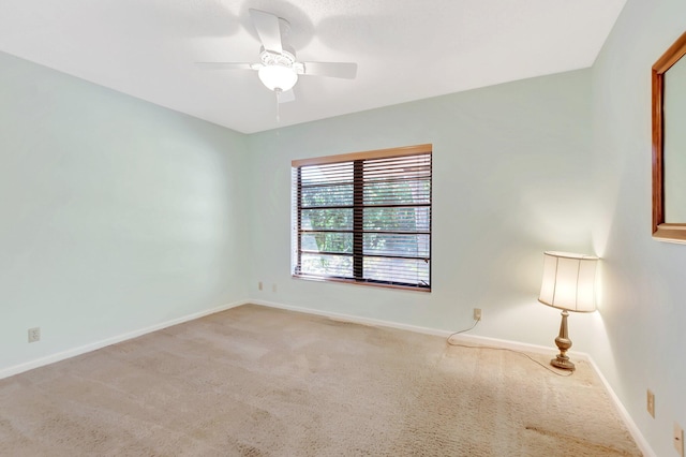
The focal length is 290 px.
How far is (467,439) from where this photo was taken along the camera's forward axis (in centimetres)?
163

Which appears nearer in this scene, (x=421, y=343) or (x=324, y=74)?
(x=324, y=74)

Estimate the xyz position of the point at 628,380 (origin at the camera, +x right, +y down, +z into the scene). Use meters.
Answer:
(1.72, 0.91, 1.75)

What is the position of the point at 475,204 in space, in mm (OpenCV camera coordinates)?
(1343, -245, 2943)

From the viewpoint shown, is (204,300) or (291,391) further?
(204,300)

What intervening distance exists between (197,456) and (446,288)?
98.3 inches

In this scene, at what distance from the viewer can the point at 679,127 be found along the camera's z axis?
125 cm

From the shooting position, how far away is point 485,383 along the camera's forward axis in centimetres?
221

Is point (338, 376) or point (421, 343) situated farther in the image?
point (421, 343)

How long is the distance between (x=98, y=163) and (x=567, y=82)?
446 centimetres

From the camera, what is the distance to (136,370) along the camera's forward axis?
2410mm

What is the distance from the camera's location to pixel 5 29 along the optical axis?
6.67 feet

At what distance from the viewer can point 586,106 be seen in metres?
2.52

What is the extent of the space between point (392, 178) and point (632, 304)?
2312mm

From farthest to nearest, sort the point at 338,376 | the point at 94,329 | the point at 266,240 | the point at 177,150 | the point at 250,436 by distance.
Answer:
the point at 266,240 > the point at 177,150 > the point at 94,329 > the point at 338,376 > the point at 250,436

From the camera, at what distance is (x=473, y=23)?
1949 millimetres

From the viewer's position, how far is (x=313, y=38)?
2.10 metres

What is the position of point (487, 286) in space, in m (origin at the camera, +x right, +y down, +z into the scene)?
(1.44, 0.58, 2.90)

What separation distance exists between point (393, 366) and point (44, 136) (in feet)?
11.8

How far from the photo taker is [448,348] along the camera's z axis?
9.31 feet

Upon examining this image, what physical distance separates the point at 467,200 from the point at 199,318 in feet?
11.6

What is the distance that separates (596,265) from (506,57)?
179cm

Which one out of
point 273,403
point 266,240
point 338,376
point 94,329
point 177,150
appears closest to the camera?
point 273,403
